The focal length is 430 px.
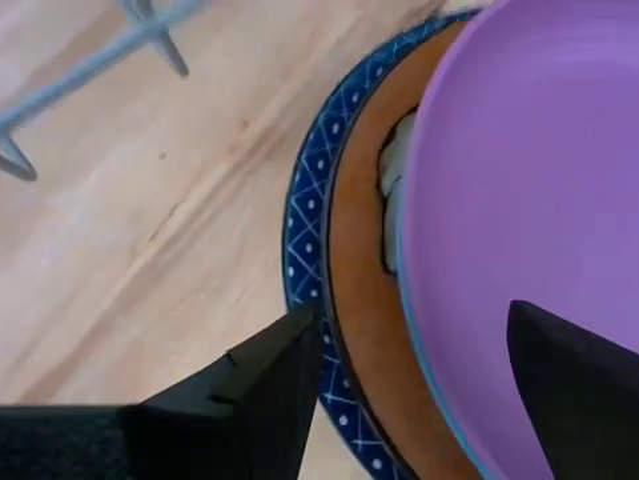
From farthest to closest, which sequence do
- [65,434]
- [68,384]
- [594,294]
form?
[68,384]
[594,294]
[65,434]

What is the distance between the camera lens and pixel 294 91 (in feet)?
0.703

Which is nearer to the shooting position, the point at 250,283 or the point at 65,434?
the point at 65,434

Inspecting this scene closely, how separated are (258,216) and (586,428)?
157 millimetres

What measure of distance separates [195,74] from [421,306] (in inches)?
6.70

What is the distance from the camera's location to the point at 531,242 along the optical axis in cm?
13.6

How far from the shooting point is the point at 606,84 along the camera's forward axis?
5.82 inches

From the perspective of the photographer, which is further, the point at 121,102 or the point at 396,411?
the point at 121,102

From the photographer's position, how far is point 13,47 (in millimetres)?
224

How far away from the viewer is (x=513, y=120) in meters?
0.139

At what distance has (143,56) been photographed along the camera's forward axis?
22.1cm

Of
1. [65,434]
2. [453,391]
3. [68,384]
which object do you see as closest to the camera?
[65,434]

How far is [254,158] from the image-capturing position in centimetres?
20.7

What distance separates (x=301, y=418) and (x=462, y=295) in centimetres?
6.2

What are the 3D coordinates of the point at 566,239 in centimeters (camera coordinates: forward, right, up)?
(13.9, 8.4, 0.0)

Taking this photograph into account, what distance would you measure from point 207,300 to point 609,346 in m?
0.157

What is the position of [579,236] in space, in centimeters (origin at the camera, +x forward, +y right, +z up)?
(14.0, 9.0, 0.1)

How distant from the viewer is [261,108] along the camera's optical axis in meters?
0.213

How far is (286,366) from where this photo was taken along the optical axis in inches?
2.94

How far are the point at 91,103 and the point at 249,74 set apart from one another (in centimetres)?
7.6

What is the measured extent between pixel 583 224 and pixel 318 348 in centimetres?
10.6

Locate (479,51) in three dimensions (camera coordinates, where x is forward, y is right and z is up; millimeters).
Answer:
(129, 50, 59)

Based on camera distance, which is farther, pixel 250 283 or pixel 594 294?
pixel 250 283
